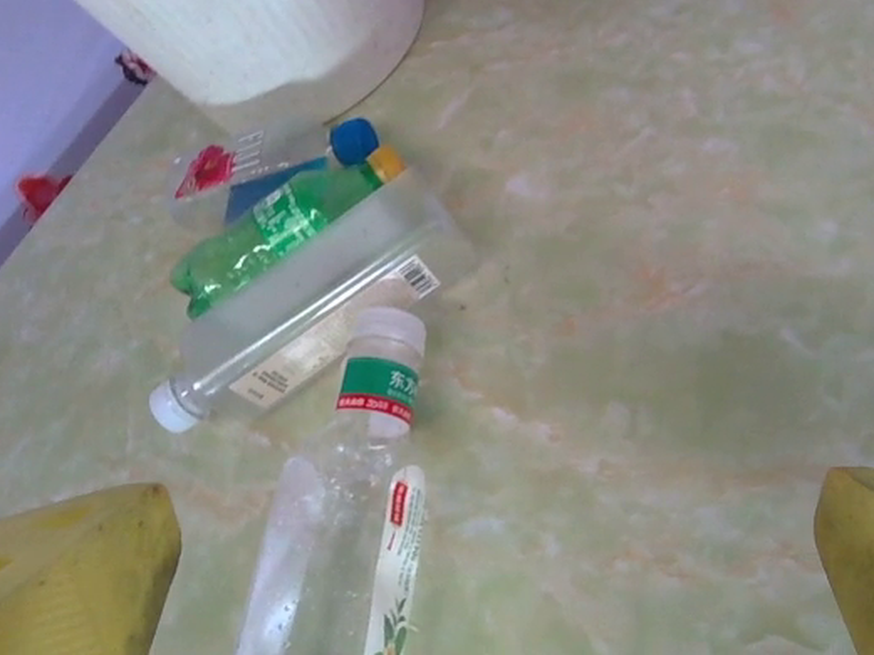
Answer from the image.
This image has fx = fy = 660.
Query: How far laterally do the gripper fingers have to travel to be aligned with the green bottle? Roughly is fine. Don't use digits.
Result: eleven centimetres left
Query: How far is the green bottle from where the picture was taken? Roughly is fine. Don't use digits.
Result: forty centimetres
